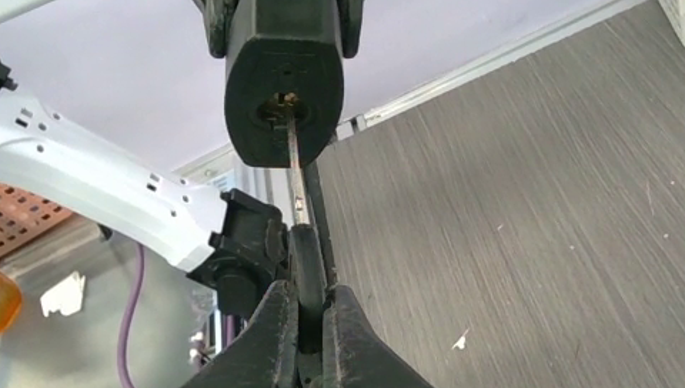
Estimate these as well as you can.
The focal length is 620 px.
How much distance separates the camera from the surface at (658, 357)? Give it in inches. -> about 17.8 in
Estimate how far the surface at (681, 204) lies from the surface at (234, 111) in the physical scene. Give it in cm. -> about 48.2 cm
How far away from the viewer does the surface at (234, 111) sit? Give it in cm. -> about 15.5 cm
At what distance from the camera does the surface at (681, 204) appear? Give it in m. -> about 0.523 m
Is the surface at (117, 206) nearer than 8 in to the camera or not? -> no
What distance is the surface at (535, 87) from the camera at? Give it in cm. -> about 68.2 cm
